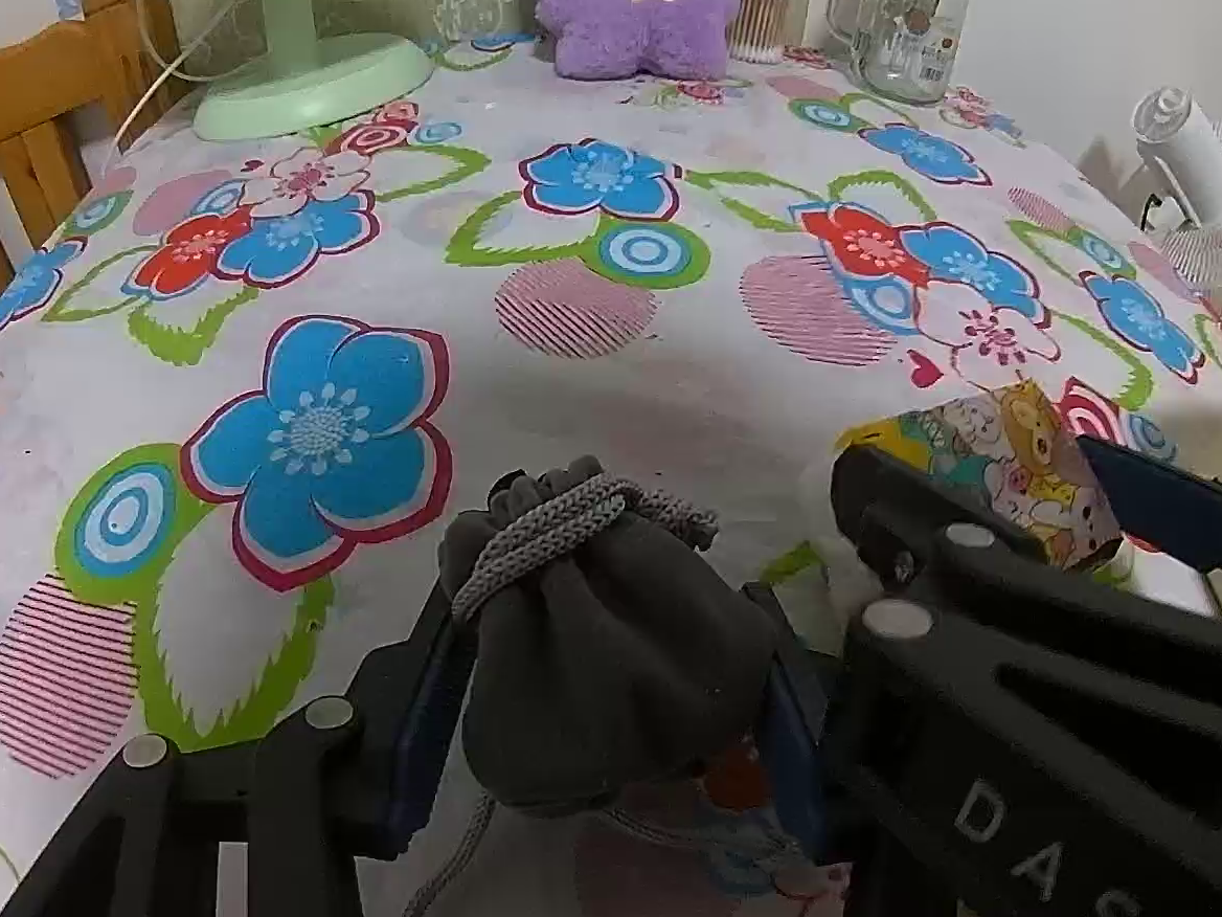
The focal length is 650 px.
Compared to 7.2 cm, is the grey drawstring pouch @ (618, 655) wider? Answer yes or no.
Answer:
No.
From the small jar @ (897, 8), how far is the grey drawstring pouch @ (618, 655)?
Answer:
48.9 cm.
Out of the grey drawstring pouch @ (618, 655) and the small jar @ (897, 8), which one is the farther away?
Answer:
The small jar.
